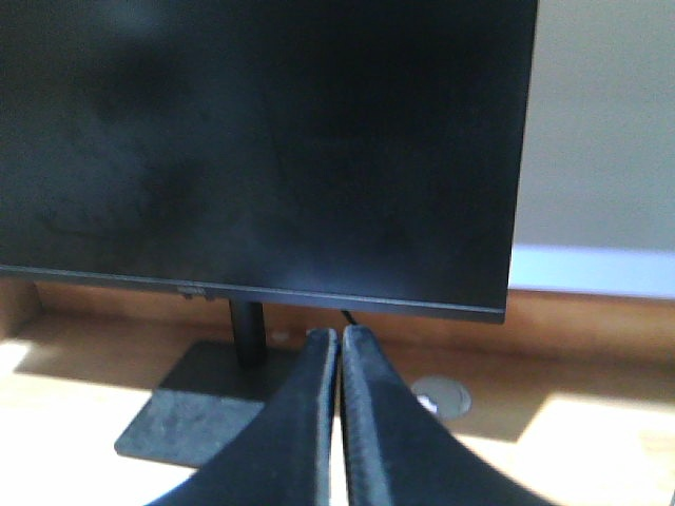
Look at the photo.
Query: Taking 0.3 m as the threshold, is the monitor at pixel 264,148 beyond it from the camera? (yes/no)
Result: yes
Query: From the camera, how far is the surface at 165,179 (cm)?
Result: 45.9 cm, roughly.
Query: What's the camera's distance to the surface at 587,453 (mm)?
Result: Somewhere near 483 mm.
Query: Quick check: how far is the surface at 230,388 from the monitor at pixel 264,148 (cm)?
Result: ~29.3 cm
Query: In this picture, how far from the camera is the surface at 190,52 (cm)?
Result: I'd estimate 40.5 cm.
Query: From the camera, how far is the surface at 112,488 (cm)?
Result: 46.5 cm, roughly.
